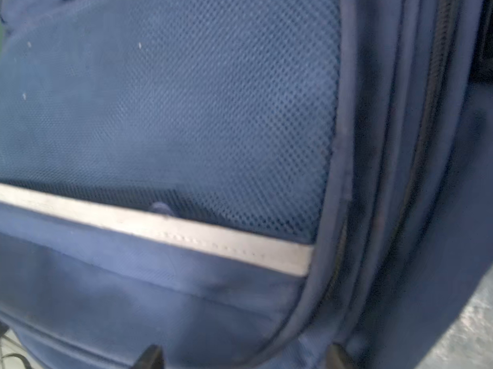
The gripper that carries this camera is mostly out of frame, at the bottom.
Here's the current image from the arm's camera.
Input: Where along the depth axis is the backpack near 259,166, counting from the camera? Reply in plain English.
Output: It's 90 millimetres away.
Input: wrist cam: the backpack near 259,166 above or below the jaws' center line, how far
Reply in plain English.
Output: Target offset 61 millimetres up.
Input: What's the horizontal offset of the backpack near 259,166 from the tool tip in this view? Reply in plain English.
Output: Should be 9 millimetres to the right.
